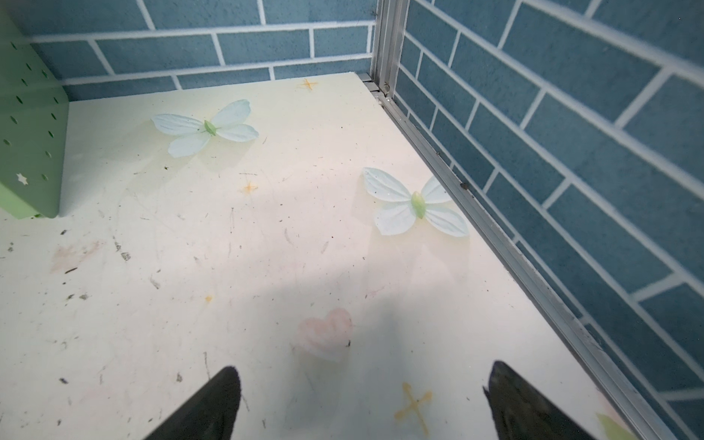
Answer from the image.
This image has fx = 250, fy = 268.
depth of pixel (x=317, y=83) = 14.7 inches
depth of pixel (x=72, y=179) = 9.3 inches
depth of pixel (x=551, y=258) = 9.6 inches
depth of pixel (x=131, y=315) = 6.7 inches
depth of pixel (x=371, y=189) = 10.1 inches
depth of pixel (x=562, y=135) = 8.5 inches
